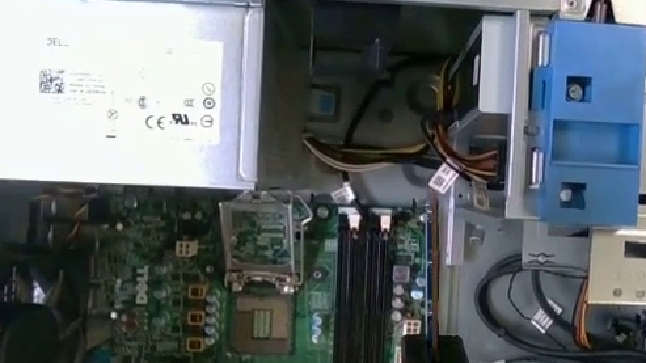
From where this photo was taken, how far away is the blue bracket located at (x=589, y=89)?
approximately 21.2 centimeters
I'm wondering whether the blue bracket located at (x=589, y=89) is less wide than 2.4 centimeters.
no
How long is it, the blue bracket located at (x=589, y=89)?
approximately 8.2 centimeters
